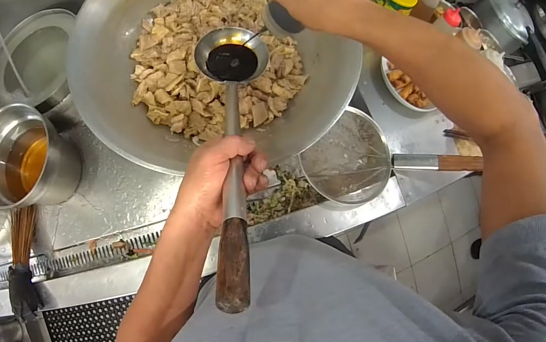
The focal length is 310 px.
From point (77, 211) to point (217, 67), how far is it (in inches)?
20.35

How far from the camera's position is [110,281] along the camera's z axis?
0.620 metres

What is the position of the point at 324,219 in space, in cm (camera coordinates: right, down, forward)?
(11.6, 10.6, 68.1)

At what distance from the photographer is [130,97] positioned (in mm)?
567

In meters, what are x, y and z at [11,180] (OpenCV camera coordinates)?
(-0.660, 0.020, 0.588)

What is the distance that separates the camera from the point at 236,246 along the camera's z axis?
0.253 metres

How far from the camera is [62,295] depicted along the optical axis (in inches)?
22.69

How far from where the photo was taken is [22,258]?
57.4cm

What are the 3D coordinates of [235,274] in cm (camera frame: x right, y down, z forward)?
(-2.8, 8.1, 23.5)

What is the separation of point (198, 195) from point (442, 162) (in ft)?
2.027

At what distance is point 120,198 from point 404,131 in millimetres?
744

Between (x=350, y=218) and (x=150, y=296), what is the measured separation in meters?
0.487

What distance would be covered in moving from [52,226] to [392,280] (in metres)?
0.796

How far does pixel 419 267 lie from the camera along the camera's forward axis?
1503 millimetres

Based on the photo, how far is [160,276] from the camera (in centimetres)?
31.8

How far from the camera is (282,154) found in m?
0.479

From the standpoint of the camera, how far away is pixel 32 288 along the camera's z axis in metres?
0.557

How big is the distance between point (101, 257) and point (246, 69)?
567 mm
